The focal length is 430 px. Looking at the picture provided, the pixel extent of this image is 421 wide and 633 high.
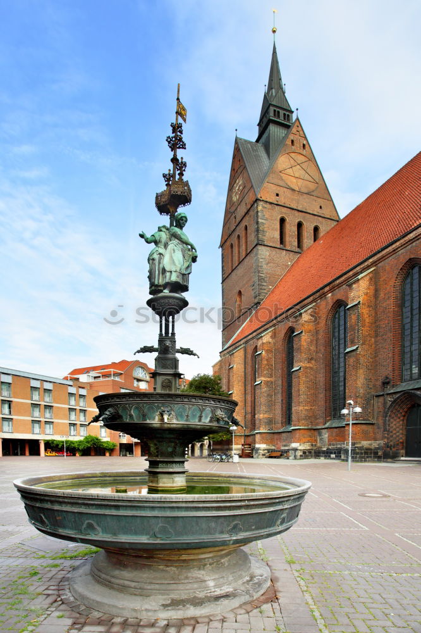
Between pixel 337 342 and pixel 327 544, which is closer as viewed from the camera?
pixel 327 544

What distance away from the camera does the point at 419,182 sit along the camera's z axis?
894 inches

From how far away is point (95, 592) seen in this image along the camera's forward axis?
12.0ft

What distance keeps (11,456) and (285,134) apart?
42.8 meters

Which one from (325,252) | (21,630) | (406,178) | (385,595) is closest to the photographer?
(21,630)

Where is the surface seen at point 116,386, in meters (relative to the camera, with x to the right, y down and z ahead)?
(-12.88, 9.58, 58.94)

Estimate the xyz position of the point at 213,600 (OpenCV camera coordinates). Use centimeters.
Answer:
(2, 234, 355)

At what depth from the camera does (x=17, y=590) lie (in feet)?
12.9

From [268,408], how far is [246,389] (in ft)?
17.2

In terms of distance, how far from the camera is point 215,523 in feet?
10.8

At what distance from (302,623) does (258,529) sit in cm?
71

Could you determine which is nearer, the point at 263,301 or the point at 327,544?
the point at 327,544

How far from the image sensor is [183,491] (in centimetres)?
445

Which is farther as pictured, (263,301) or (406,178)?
(263,301)

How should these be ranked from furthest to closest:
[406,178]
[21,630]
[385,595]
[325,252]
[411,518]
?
[325,252]
[406,178]
[411,518]
[385,595]
[21,630]

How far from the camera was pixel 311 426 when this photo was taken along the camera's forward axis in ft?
82.9

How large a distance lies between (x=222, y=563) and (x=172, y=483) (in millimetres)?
886

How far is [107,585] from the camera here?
372 centimetres

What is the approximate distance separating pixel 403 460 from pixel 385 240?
417 inches

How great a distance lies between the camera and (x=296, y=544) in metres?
5.72

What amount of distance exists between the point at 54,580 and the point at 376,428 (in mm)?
18604

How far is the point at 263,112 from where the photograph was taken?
4619 centimetres

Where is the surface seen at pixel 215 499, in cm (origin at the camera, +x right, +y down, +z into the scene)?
(4, 137, 323)
